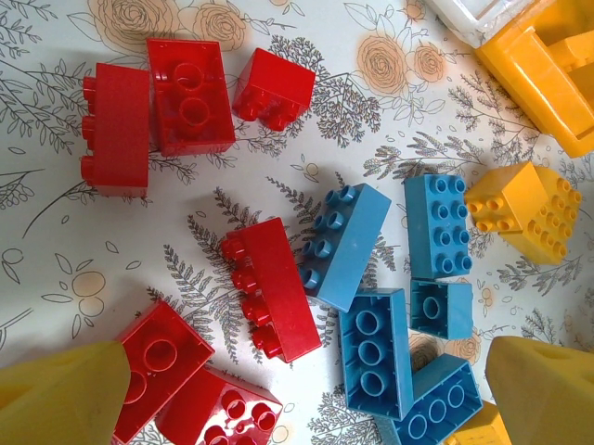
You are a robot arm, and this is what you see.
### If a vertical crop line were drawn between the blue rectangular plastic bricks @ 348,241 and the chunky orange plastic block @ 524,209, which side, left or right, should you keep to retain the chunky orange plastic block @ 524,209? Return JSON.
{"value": "right"}

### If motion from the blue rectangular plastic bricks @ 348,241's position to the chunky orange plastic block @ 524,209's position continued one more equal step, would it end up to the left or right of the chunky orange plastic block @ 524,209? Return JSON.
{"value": "right"}

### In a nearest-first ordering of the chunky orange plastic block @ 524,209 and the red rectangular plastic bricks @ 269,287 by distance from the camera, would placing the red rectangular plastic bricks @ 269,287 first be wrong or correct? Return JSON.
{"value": "correct"}

